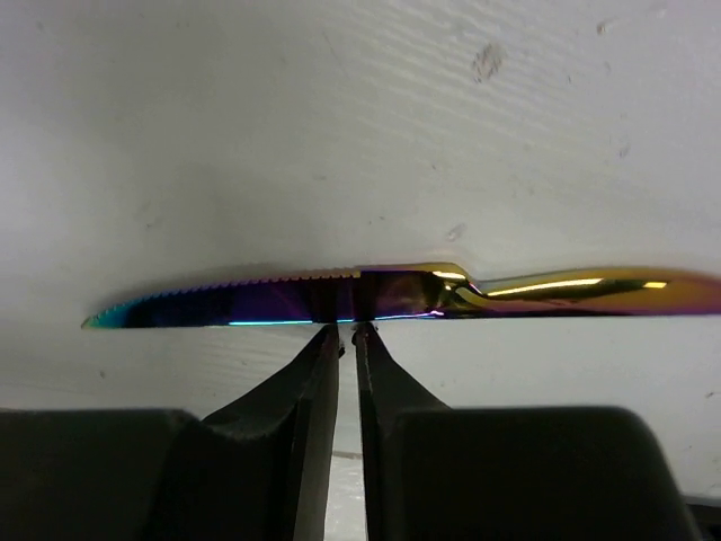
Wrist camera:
Q1. Distance of the spot at 550,193 relative to the spot at 668,322?
(a) 7.8 centimetres
(b) 5.3 centimetres
(c) 11.6 centimetres
A1. a

Q2. Distance of the spot at 170,51 relative to the spot at 549,129?
(a) 9.3 centimetres
(b) 5.0 centimetres
(c) 2.6 centimetres
A2. a

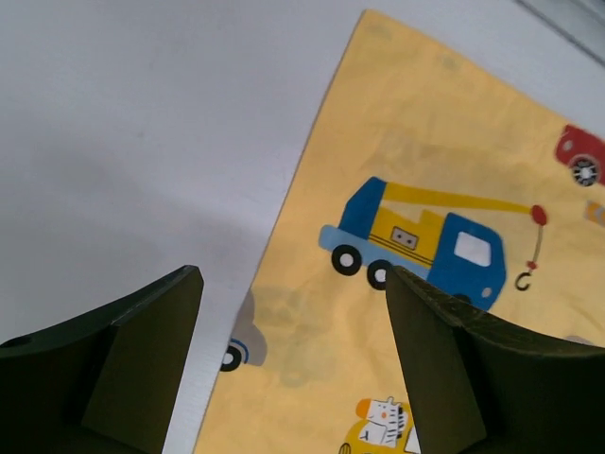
Q3. Distance of the spot at 237,34 relative to the spot at 585,213?
(a) 16.4 centimetres
(b) 27.4 centimetres
A3. b

Q4. Distance of the spot at 103,53 relative to the spot at 528,294?
(a) 8.1 centimetres
(b) 20.1 centimetres
(c) 31.5 centimetres
(d) 12.8 centimetres
A4. c

